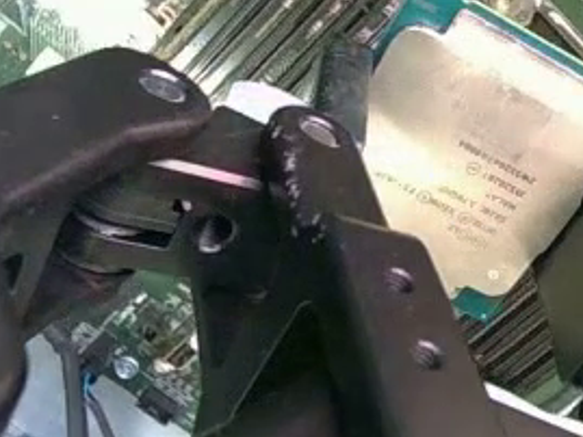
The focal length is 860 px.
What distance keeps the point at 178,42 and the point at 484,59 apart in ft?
0.417

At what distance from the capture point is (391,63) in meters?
0.135

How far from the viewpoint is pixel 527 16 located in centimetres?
22.6

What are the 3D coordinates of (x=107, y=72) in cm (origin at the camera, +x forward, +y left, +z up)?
(10.4, 2.1, 1.7)

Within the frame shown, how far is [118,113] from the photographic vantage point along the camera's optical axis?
9.8 cm

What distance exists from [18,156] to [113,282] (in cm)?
2.4

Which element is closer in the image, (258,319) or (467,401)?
(467,401)

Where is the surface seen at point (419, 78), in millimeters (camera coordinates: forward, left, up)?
(136, -21, 22)

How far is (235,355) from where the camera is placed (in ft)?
0.339

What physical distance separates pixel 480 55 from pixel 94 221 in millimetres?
66

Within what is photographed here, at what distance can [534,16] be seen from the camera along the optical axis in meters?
0.229

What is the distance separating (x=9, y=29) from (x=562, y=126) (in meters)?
0.169

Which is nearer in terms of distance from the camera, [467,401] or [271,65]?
[467,401]

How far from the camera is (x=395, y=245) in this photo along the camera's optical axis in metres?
0.090

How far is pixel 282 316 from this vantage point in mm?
93

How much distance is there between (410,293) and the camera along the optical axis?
84mm

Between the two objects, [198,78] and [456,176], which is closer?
[456,176]
